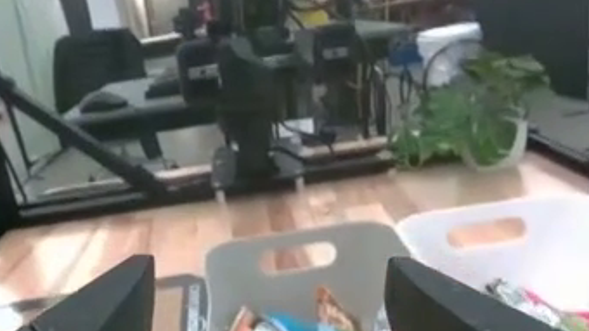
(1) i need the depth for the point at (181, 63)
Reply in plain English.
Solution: It's 56.3 centimetres away.
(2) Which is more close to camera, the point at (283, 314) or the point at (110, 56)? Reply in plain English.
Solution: the point at (283, 314)
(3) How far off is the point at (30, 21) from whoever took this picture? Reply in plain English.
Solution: Depth: 347.3 centimetres.
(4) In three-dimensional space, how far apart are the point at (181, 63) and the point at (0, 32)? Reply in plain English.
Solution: Around 340.9 centimetres.
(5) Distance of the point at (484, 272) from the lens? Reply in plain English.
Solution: Looks like 44.7 centimetres.
